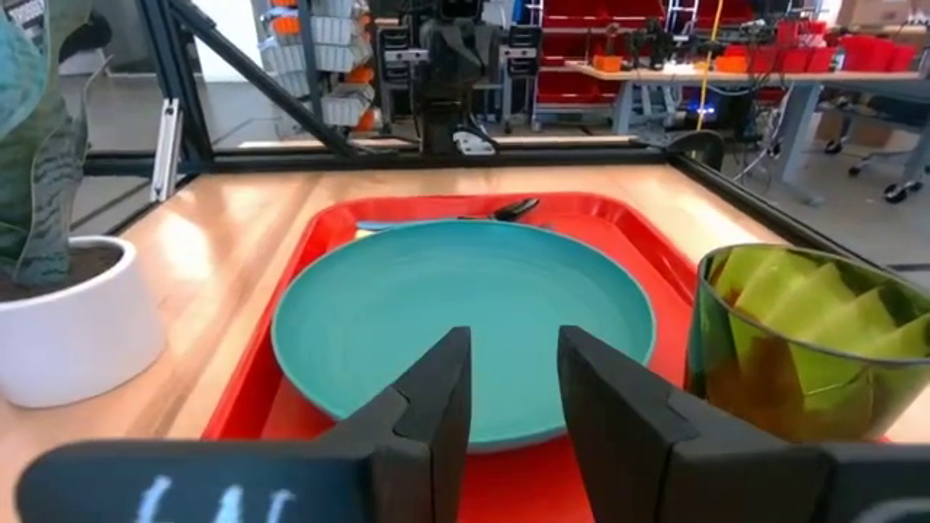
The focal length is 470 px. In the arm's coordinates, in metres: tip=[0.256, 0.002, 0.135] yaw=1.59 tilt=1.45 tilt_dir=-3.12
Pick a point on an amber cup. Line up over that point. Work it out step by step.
Amber cup: at (808, 347)
Going straight down, the gripper lands: below the picture
Error right in the picture ≈ 0.111 m
Error up in the picture ≈ 0.047 m
Picture right, in the arm's axes = (cos(yaw), sin(yaw)) = (cos(1.59), sin(1.59)) = (-0.019, 1.000)
Picture up, in the arm's axes = (-sin(yaw), cos(yaw)) = (-1.000, -0.019)
Move = error right × picture right + error up × picture up = 0.111 × (-0.019, 1.000) + 0.047 × (-1.000, -0.019) = (-0.049, 0.110) m
New position = tip + move = (0.256, 0.002) + (-0.049, 0.110) = (0.207, 0.112) m
Length of the move = √((-0.049)² + 0.110²) = 0.120 m
Already lined up (within 0.02 m)? 0.120 ≥ 0.02, so no
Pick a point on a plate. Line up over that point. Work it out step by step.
Plate: at (502, 278)
Going straight down, the gripper lands: below the picture
Error right in the picture ≈ 0.017 m
Error up in the picture ≈ 0.276 m
Picture right, in the arm's axes = (cos(yaw), sin(yaw)) = (cos(1.59), sin(1.59)) = (-0.019, 1.000)
Picture up, in the arm's axes = (-sin(yaw), cos(yaw)) = (-1.000, -0.019)
Move = error right × picture right + error up × picture up = 0.017 × (-0.019, 1.000) + 0.276 × (-1.000, -0.019) = (-0.276, 0.012) m
New position = tip + move = (0.256, 0.002) + (-0.276, 0.012) = (-0.020, 0.014) m
Length of the move = √((-0.276)² + 0.012²) = 0.276 m
Already lined up (within 0.02 m)? 0.276 ≥ 0.02, so no
